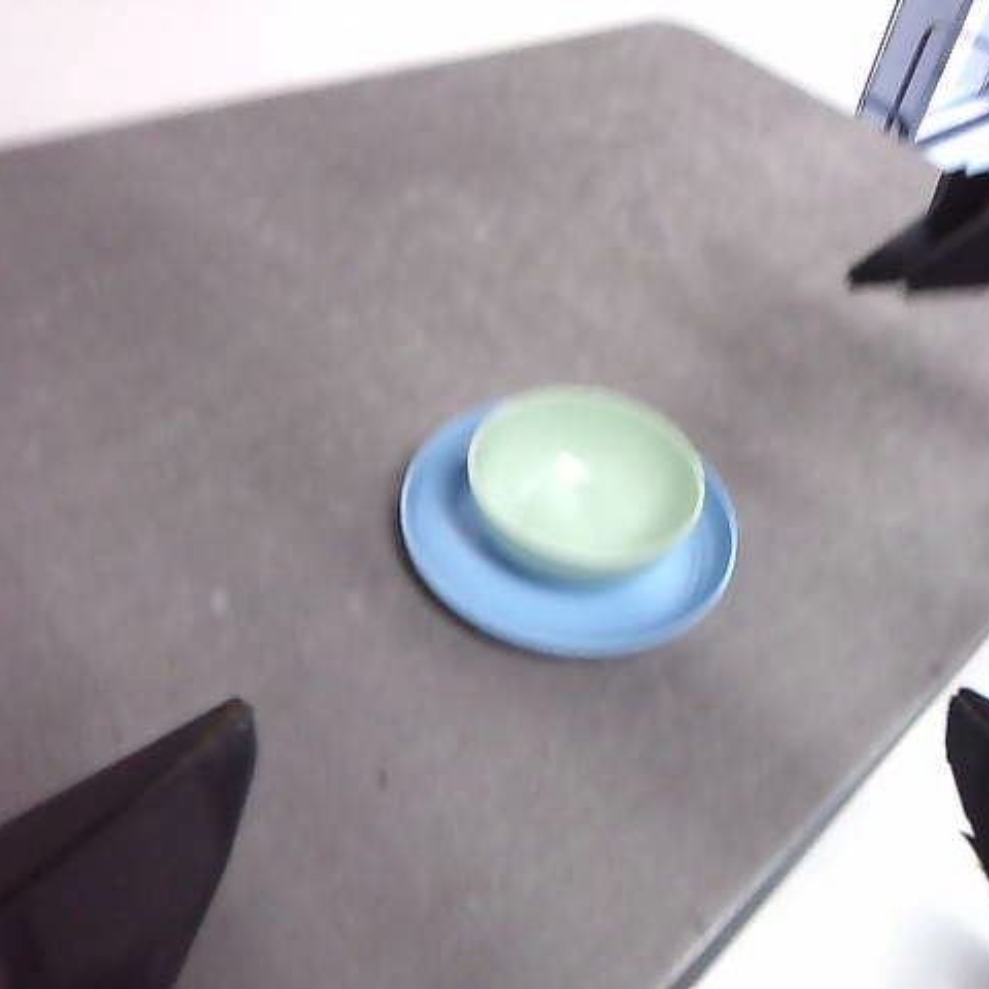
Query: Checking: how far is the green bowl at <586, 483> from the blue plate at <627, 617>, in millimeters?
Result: approximately 100 mm
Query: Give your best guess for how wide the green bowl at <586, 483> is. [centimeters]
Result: approximately 13.9 cm
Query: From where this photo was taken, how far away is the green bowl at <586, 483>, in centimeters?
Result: approximately 58.7 cm
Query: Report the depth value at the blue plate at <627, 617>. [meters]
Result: approximately 0.527 m
